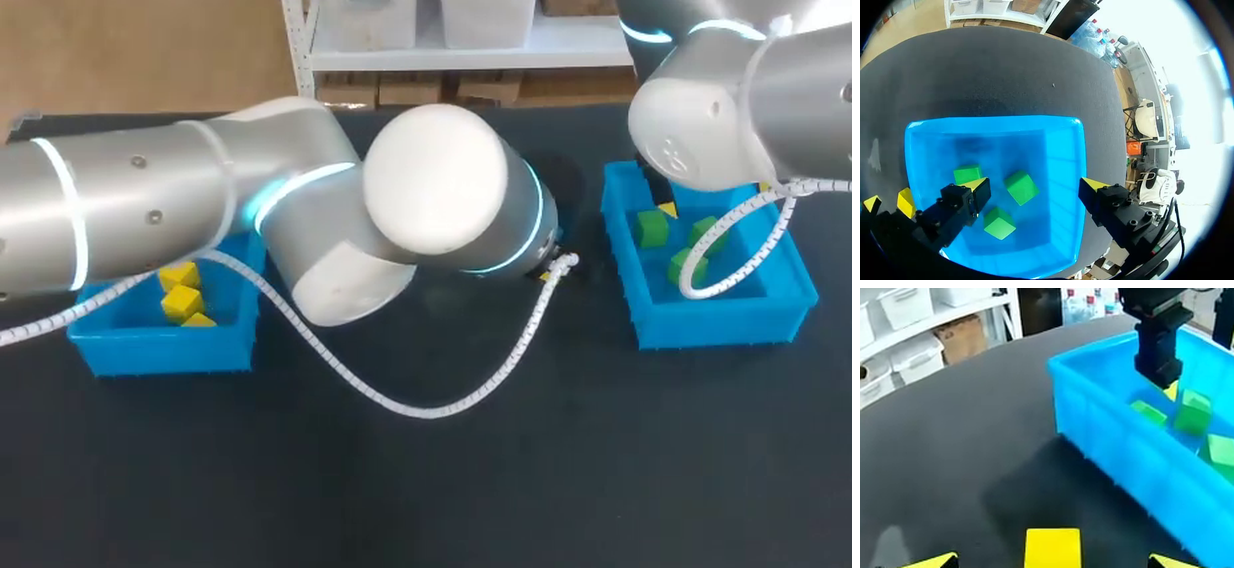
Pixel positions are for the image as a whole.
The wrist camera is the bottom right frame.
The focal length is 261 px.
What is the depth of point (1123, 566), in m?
0.15
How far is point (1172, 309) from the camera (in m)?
0.10
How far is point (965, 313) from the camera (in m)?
1.16
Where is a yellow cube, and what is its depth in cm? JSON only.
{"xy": [1054, 561], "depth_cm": 13.1}
